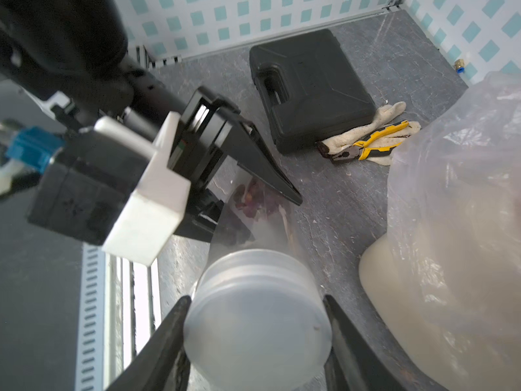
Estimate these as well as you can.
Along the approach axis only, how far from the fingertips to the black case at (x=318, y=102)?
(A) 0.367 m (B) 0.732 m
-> A
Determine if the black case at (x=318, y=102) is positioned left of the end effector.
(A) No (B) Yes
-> A
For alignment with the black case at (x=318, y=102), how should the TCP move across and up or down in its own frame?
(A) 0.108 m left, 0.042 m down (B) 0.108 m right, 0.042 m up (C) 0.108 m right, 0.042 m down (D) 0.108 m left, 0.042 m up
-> B
